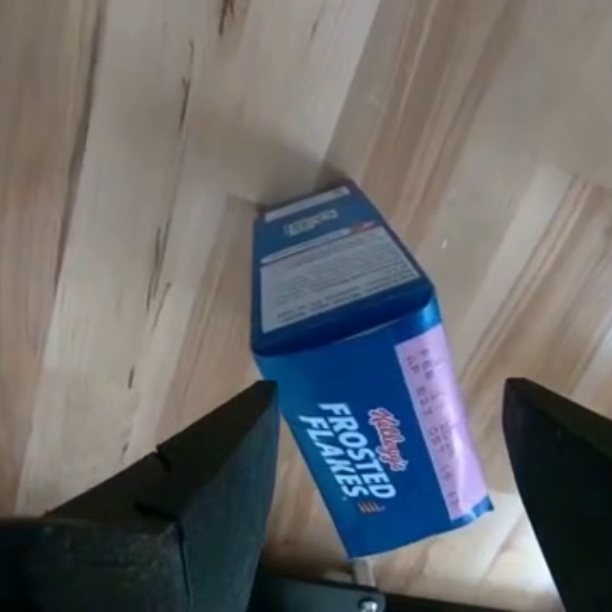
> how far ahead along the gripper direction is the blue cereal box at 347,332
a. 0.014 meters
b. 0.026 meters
a. 0.014 meters
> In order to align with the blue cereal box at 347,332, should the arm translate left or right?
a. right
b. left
b. left
